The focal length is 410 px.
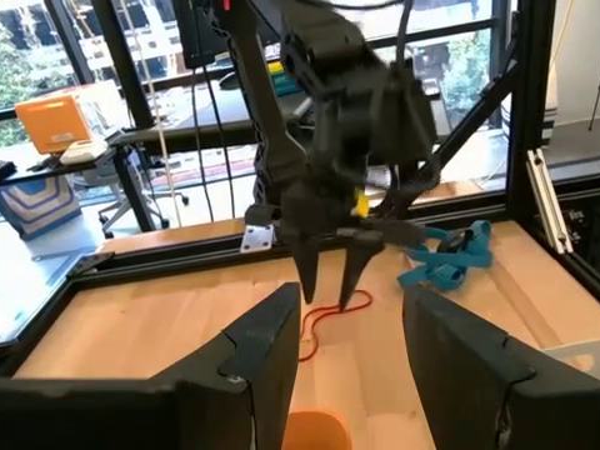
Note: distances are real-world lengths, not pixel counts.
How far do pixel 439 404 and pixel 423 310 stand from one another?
1.9 cm

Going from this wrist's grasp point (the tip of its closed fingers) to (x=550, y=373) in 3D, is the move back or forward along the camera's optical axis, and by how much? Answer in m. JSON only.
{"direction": "back", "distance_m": 0.050}

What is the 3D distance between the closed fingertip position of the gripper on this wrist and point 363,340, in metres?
0.37

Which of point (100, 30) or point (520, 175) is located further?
point (100, 30)

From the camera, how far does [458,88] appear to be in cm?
334.7

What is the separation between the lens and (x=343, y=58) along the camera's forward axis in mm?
358

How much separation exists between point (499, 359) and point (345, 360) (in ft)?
1.29

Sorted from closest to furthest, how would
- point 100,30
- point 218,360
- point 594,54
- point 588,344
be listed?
point 218,360 → point 588,344 → point 100,30 → point 594,54

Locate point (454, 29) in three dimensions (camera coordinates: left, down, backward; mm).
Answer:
(-1226, -1552, -3152)

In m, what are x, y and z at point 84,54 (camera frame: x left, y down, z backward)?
(1.609, -1.276, -3.090)

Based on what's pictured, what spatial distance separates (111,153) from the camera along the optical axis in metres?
1.94

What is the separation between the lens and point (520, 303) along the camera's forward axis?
45.6 centimetres

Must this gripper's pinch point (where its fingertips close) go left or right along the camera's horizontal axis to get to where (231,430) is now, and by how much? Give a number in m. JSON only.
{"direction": "left", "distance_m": 0.024}

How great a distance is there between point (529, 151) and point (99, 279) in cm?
68.3

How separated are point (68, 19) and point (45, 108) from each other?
5.079 ft

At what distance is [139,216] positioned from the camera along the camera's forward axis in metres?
2.34

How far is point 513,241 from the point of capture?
1.853 feet

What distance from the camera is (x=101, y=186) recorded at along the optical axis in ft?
10.75

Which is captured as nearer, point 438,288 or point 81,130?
point 438,288

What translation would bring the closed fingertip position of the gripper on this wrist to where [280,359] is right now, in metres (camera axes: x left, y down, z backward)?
(0.019, 0.005, 0.032)

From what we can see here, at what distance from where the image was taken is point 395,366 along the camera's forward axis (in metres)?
0.41

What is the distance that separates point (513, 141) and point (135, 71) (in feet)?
2.80

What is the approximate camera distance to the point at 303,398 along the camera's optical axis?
1.322 ft

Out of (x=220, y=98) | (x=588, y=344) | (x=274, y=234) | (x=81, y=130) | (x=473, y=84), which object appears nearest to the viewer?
(x=588, y=344)

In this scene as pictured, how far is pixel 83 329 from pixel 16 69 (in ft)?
10.79

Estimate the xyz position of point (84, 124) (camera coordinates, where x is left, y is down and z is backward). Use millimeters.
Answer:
(997, -466, -1916)

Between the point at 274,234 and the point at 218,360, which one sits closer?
the point at 218,360
